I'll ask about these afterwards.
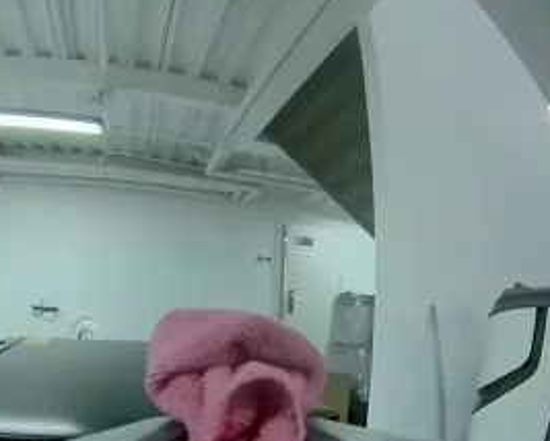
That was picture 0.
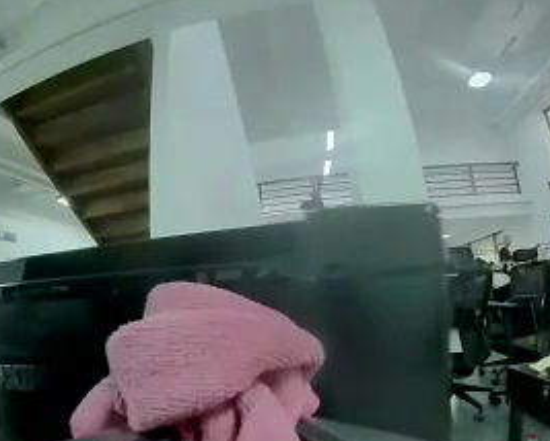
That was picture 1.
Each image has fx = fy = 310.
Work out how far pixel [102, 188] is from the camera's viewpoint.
It's about 2.48 m away.
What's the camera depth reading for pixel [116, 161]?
The depth is 2.39 m.
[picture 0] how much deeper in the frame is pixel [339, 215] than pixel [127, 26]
Something like 2.91 m.
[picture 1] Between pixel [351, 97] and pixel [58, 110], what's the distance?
Around 2.15 m.
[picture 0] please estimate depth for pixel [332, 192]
Approximately 2.97 m.
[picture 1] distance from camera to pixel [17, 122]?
The camera is 1.94 m from pixel [17, 122].
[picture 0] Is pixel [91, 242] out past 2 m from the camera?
Yes.
